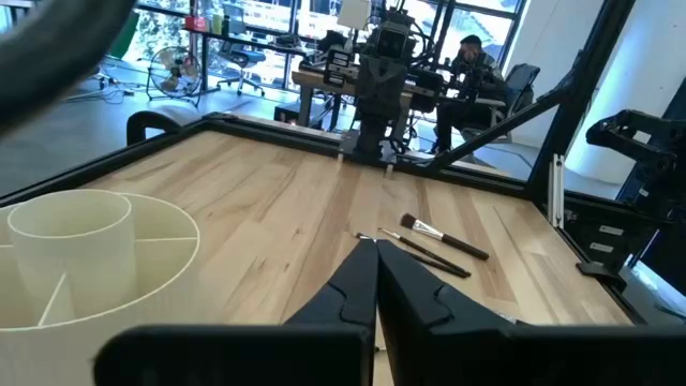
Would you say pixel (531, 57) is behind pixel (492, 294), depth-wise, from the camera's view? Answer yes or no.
yes
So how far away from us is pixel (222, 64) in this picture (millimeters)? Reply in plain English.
I'd say 4169 mm.
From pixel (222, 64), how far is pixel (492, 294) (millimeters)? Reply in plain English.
roughly 4442 mm
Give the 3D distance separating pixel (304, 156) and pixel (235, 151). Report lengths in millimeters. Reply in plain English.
It comes to 140 mm.
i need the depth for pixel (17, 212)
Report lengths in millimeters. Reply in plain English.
Approximately 211 mm.
